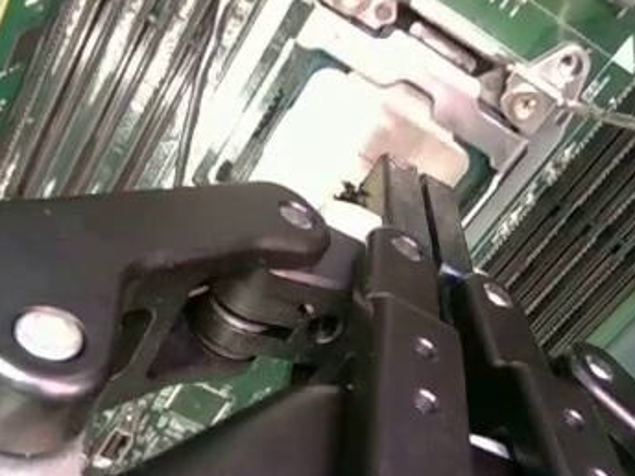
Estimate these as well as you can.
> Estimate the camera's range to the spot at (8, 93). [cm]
16.3
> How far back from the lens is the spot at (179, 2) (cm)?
16.2
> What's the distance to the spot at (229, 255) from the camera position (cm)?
9.8
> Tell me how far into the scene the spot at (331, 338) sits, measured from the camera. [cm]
11.3
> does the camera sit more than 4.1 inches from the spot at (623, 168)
yes
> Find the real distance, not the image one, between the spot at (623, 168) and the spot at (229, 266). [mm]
116
